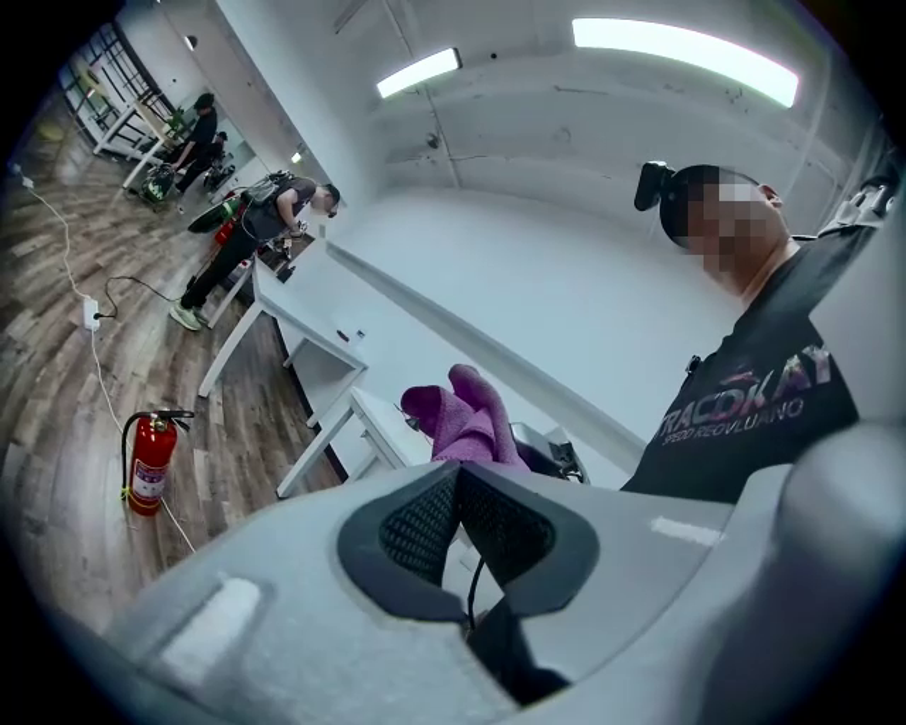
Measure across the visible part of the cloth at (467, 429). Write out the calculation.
Real span: about 6.2 cm
Endpoints: (432, 449), (504, 410)
Span in pixels = sqrt((504 - 432)^2 + (449 - 410)^2) = 82 px
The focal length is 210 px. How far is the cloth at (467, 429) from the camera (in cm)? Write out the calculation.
Distance from the camera = focal length * real span / span in pixels = 210 * 6.2 / 82 = 15.9 cm
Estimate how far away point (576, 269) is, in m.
1.331
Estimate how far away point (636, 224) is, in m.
1.273
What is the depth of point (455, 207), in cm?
206.2
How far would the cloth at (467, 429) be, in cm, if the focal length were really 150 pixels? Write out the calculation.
Distance from the camera = focal length * real span / span in pixels = 150 * 6.2 / 82 = 11.3 cm
